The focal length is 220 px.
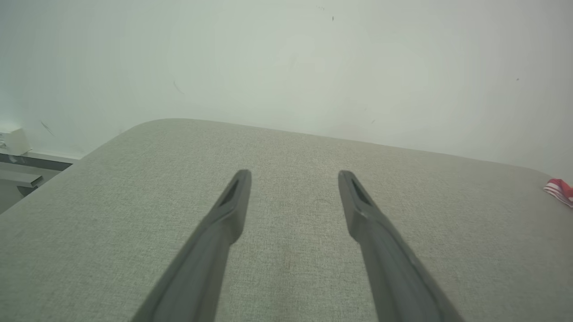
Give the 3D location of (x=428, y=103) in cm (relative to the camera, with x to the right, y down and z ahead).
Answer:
(41.8, -19.7, 62.7)

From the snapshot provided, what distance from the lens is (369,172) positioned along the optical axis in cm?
35.6

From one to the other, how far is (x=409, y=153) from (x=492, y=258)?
26.6cm

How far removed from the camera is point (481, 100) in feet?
2.027

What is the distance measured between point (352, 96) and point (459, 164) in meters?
0.319

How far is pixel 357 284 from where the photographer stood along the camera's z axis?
20.0cm

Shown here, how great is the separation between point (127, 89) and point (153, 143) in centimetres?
39.7

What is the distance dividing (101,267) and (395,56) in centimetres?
71.3

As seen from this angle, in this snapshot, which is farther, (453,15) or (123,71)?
(123,71)

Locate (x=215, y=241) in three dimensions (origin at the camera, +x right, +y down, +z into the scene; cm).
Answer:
(-2.4, 2.4, 7.1)

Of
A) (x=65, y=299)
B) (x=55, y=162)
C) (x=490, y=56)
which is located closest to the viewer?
(x=65, y=299)

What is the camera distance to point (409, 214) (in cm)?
28.1

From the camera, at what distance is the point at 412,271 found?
6.0 cm

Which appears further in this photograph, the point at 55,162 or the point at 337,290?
the point at 55,162

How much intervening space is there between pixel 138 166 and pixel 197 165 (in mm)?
84

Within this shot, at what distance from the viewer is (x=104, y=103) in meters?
0.642

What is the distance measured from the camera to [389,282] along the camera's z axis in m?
0.061

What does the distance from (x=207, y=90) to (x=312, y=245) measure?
564 mm

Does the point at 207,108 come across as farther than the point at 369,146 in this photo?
Yes

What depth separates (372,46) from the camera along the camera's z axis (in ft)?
1.828

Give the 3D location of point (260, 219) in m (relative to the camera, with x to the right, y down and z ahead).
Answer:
(-0.030, 0.056, 0.244)

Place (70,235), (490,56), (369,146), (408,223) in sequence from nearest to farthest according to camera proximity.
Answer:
(70,235) → (408,223) → (369,146) → (490,56)

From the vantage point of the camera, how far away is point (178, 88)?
24.41 inches
